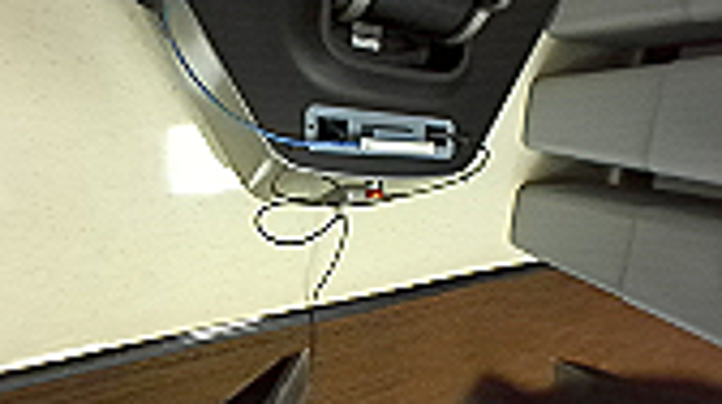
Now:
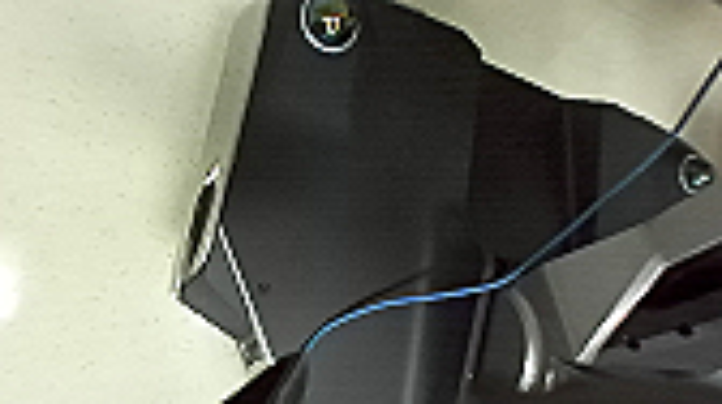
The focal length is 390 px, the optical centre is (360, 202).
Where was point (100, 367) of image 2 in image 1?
[54, 105]
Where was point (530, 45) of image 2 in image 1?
out of view
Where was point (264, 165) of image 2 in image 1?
out of view
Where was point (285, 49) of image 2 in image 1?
out of view
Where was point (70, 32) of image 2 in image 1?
out of view
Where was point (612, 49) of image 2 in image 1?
out of view
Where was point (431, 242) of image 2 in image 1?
out of view
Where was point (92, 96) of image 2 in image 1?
out of view
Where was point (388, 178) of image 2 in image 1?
out of view
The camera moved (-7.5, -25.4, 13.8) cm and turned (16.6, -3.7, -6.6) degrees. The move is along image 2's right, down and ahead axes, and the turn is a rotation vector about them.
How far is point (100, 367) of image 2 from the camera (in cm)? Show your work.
In image 1: (54, 105)
Lens distortion: small
Corrected for the turn = (54, 105) rotated by (-16.6, 3.7, 6.6) degrees = (109, 191)
Disparity in y = 191 − 367 = -176 px
Pixels from centre = 191 − 202 = -11 px
Depth = (focal length × move down − pixels from centre × move ahead) ÷ disparity = (390 × (-25.4) − (-11) × 13.8) ÷ (-176) = (-9906 − (-151.8)) ÷ (-176) = -9754.2 ÷ (-176) = 55.4 cm
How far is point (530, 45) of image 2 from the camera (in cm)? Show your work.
In image 1: out of view, so can't triangulate
Estimated depth ≈ 83.4 cm
